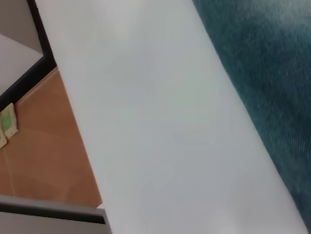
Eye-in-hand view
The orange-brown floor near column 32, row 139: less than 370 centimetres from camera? yes
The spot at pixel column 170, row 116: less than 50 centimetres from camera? yes
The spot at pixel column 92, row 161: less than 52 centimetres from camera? yes
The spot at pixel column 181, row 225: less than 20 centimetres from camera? no
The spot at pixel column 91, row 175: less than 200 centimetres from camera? yes
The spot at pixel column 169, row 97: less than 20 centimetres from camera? no
